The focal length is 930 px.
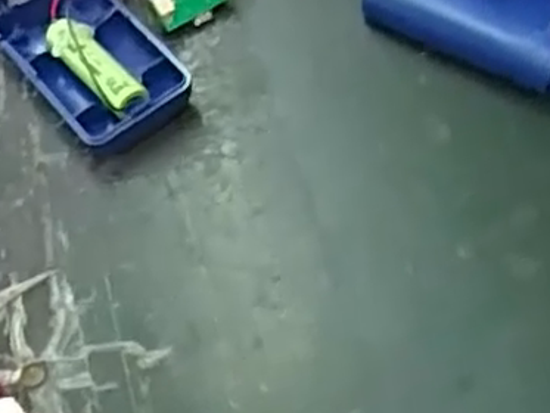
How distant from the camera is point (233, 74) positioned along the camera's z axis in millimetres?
353

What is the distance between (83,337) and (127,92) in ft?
0.294

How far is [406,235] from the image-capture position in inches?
12.24

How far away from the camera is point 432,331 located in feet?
0.956

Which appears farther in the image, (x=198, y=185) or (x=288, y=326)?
(x=198, y=185)

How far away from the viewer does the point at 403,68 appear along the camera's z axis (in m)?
0.350

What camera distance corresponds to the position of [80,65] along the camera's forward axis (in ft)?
1.152

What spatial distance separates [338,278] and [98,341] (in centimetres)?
8.1

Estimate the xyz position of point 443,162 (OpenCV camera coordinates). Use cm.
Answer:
(6.0, -1.5, 32.5)

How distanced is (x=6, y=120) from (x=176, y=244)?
0.088m

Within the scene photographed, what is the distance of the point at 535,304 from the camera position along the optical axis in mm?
291

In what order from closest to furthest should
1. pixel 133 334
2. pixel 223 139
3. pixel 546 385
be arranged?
pixel 546 385 → pixel 133 334 → pixel 223 139

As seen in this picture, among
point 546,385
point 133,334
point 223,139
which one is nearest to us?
point 546,385

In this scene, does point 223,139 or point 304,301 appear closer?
point 304,301

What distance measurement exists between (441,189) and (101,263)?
119 mm

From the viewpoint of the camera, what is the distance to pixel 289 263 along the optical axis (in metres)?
0.310

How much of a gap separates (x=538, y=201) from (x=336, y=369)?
90 millimetres

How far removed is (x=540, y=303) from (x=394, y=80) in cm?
10.4

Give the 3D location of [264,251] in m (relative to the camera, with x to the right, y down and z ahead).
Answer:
(-0.003, 0.015, 0.315)

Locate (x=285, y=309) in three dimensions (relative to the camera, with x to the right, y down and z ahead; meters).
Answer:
(0.004, 0.033, 0.305)

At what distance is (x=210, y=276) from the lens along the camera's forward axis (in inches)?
12.40

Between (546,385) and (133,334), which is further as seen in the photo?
(133,334)

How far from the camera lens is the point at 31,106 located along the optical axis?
0.361 m
